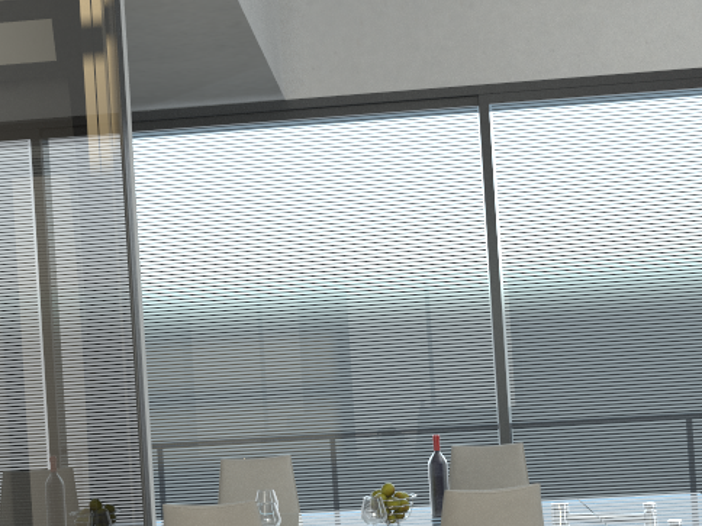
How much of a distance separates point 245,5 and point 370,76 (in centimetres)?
174

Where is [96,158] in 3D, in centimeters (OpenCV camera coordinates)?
(-57, -23, 288)

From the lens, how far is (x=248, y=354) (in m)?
6.55

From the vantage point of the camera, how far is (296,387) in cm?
653

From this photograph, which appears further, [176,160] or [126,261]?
[176,160]

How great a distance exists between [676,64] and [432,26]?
4.01 feet

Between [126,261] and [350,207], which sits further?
[350,207]

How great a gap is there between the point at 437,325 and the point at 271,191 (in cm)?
108

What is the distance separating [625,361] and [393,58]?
192 centimetres

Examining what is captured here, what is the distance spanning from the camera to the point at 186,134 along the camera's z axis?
663 centimetres

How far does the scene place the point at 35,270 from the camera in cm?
232

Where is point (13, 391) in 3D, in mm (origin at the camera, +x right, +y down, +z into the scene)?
(-567, 217, 2130)

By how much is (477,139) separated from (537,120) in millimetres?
309

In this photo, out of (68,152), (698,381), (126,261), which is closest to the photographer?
(68,152)

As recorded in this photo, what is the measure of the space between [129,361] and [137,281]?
23cm

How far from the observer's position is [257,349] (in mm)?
6553

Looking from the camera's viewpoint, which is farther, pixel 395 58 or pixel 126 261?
pixel 395 58

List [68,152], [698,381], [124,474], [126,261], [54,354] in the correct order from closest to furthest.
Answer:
[54,354] → [68,152] → [124,474] → [126,261] → [698,381]

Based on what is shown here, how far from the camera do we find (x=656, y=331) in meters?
6.46

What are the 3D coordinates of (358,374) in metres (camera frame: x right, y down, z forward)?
(0.04, 0.57, 6.51)

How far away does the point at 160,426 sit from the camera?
21.4 ft

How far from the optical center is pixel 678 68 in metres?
6.53

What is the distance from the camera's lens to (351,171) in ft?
21.5
